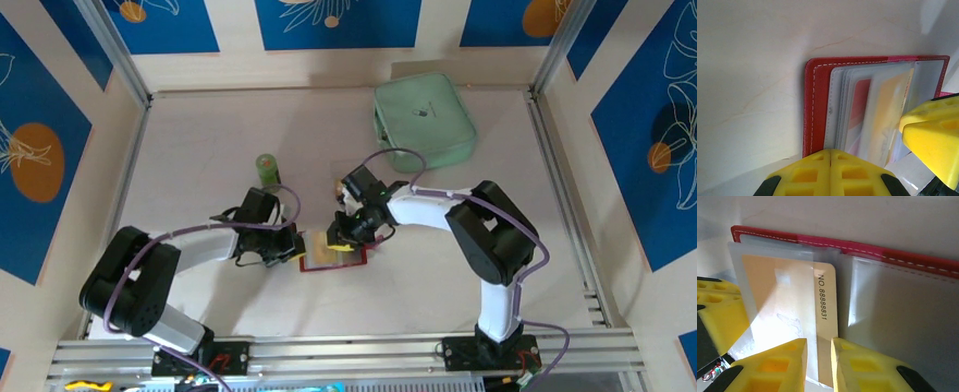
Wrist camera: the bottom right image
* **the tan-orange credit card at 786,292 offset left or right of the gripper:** 1.8 centimeters to the left
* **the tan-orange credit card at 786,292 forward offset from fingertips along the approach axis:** 1.3 centimeters
